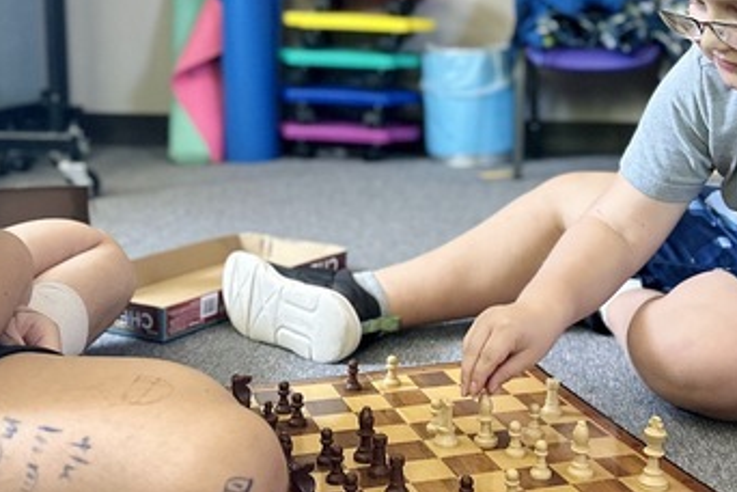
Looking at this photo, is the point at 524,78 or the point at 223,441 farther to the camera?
the point at 524,78

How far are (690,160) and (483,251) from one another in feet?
1.22

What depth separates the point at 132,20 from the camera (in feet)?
11.5

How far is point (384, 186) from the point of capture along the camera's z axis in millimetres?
2656

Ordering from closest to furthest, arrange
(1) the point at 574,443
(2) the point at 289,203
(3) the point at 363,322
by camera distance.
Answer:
1. (1) the point at 574,443
2. (3) the point at 363,322
3. (2) the point at 289,203

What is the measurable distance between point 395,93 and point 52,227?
6.02 feet

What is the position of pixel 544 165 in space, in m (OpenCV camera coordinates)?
(0.47, -0.22, 3.02)

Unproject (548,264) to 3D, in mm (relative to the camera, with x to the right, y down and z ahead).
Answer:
(180, 18, 1131)

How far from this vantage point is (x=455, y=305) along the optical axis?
145cm

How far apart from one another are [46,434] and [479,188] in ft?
6.43

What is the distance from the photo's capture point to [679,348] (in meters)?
1.12

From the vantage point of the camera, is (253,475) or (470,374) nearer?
(253,475)

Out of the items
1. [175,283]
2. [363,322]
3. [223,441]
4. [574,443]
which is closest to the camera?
[223,441]

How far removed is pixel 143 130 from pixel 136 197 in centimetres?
105

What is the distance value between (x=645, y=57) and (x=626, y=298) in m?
1.55

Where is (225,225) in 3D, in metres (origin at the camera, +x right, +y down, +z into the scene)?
(-0.28, -0.04, 2.22)

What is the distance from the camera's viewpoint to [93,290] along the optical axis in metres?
1.29

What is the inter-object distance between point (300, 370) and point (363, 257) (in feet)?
1.95

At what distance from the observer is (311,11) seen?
124 inches

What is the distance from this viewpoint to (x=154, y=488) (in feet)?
2.41

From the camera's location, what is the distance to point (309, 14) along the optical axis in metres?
3.07

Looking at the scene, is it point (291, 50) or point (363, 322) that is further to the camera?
point (291, 50)

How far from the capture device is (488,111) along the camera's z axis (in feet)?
9.93
